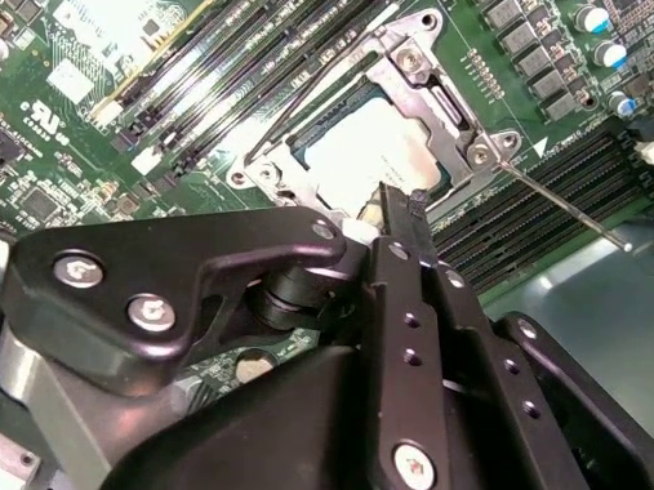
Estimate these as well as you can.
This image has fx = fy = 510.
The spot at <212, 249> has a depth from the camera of 9.0 cm.
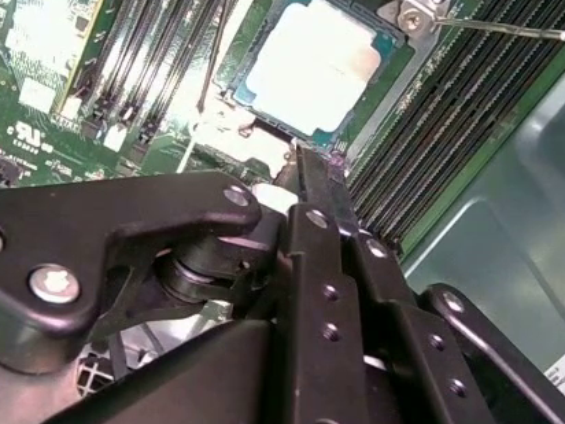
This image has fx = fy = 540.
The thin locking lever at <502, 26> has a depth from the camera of 16.7 cm.
